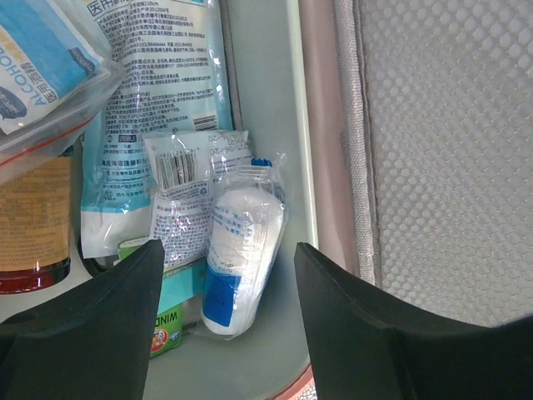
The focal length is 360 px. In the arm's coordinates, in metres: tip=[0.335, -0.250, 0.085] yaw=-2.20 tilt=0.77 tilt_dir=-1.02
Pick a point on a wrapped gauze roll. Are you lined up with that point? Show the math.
Wrapped gauze roll: pixel (243, 250)
Spot straight below the gripper: (205, 227)
Gap right in the picture ≈ 0.016 m
Gap up in the picture ≈ -0.010 m
Picture right, in the arm's axes = (cos(yaw), sin(yaw)) = (cos(-2.20), sin(-2.20)) = (-0.589, -0.808)
Picture up, in the arm's axes = (-sin(yaw), cos(yaw)) = (0.808, -0.589)
Move = gap right × picture right + gap up × picture up = 0.016 × (-0.589, -0.808) + (-0.010) × (0.808, -0.589) = (-0.018, -0.007) m
Target = tip + move = (0.335, -0.250) + (-0.018, -0.007) = (0.317, -0.257) m
Length of the move = √((-0.018)² + (-0.007)²) = 0.019 m
Lined up (within 0.02 m)? 0.019 < 0.02, so yes
